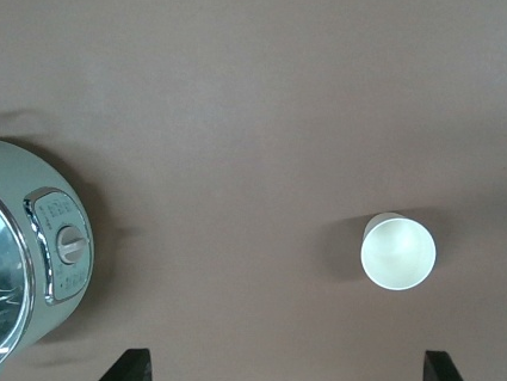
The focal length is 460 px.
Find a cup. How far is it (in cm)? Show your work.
Position in the image: (399, 252)
Edges: (362, 251), (436, 251)
Span in the image = 436 - 362 = 74 px
True span: about 7.7 cm
Distance = focal length * true span / span in the image = 460 * 7.7 / 74 = 47.9 cm
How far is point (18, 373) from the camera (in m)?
0.605
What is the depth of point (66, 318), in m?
0.589
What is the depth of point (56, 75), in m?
0.535
